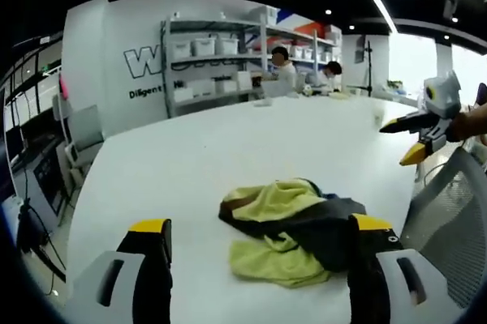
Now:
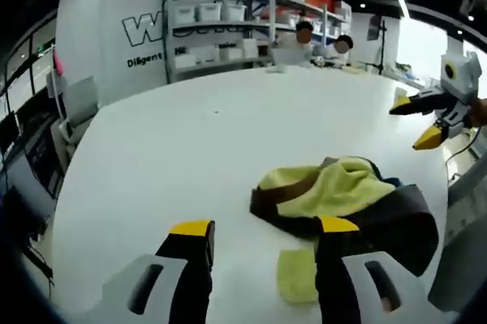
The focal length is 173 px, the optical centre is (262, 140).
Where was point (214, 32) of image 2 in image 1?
[210, 66]
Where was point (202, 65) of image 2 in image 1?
[199, 98]
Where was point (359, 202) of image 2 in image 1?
[290, 210]
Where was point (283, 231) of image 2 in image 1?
[240, 231]
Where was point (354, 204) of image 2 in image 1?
[286, 211]
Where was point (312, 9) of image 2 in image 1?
[302, 37]
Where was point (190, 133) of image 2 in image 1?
[183, 164]
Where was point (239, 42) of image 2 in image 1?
[233, 75]
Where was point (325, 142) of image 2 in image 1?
[288, 169]
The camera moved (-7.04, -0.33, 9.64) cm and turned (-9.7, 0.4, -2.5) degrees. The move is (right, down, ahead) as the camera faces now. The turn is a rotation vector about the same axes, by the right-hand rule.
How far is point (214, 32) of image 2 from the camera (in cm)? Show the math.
In image 1: (210, 66)
Lens distortion: too large to triangulate
Estimated depth ≈ 233.5 cm
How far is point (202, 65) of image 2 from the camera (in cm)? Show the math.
In image 1: (199, 98)
Lens distortion: too large to triangulate
Estimated depth ≈ 191.5 cm
